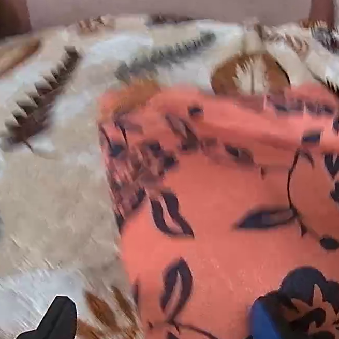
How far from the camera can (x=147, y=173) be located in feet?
0.59

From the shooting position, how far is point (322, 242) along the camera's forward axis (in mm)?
128

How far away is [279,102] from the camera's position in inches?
10.01

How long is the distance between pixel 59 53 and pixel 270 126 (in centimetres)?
33.0

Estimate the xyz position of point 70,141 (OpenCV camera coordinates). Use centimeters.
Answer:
(-8.6, -2.6, 27.0)

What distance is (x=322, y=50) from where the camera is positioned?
20.23 inches

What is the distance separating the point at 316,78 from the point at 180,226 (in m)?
0.39

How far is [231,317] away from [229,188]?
0.217 feet

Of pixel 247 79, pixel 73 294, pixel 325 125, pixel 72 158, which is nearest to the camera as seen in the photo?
pixel 73 294

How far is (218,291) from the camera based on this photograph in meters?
0.12

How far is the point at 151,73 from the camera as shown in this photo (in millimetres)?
380

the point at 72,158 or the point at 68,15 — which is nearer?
the point at 72,158

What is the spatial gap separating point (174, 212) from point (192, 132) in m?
0.08

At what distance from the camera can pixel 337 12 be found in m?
0.69

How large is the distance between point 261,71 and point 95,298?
369mm

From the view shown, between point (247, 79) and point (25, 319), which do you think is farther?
point (247, 79)

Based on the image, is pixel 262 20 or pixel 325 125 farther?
pixel 262 20

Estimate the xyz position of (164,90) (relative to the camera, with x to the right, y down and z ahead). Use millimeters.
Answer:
(-3, -63, 249)

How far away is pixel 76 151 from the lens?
26.0 cm

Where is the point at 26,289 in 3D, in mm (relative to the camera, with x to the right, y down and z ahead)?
(-84, 68, 162)

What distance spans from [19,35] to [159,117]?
45.4 cm

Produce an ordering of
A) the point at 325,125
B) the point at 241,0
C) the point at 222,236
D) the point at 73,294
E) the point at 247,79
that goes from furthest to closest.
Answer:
the point at 241,0 → the point at 247,79 → the point at 325,125 → the point at 73,294 → the point at 222,236

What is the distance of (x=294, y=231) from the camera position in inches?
5.25
